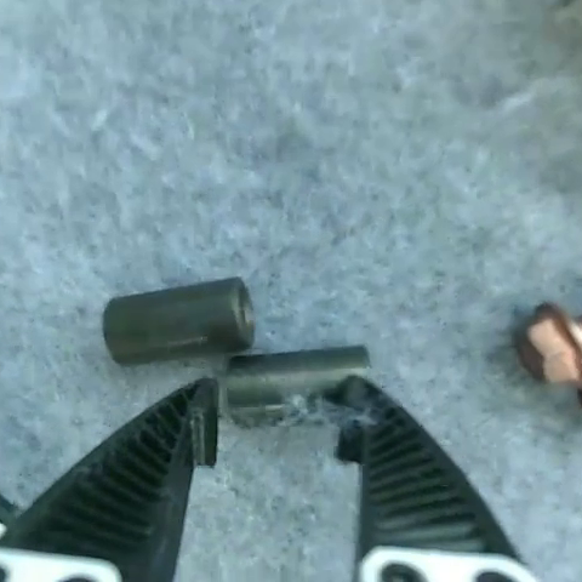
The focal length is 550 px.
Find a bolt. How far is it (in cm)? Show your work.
Pixel: (563, 348)
Edge pixels: (575, 319), (578, 386)
Apparent size = sqrt((578 - 575)^2 + (386 - 319)^2) = 67 px
Physical size: about 1.4 cm
Distance = focal length * physical size / apparent size = 550 * 1.4 / 67 = 11.5 cm
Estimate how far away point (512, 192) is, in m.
0.124
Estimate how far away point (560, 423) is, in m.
0.129
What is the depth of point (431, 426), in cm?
13.4
